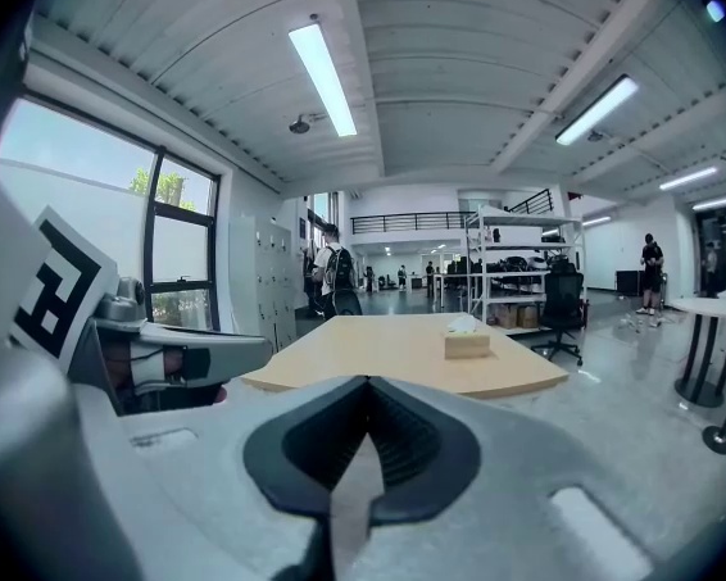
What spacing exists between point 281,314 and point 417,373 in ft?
7.816

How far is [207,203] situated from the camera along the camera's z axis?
2.066m

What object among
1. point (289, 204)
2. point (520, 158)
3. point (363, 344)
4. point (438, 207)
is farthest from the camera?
point (438, 207)

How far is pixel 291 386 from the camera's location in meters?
0.535

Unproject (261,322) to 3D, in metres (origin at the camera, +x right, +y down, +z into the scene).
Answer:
(-1.215, 0.390, 2.172)

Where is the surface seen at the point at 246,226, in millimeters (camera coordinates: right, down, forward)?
(-1390, -748, 2057)

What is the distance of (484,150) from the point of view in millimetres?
2189

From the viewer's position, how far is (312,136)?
6.579 ft

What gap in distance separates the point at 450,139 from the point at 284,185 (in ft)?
9.307

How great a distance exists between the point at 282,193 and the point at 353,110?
2.021 m

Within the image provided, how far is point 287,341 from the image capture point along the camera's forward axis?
269.9 cm

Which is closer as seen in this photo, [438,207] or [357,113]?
[357,113]

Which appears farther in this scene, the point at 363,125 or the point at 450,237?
the point at 450,237

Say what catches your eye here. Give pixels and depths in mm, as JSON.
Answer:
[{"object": "tissue box", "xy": [467, 344], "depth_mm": 597}]

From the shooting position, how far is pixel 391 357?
2.396 ft

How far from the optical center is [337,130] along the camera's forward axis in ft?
4.998

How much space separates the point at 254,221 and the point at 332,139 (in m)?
1.453

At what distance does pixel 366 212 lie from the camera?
503.9 cm
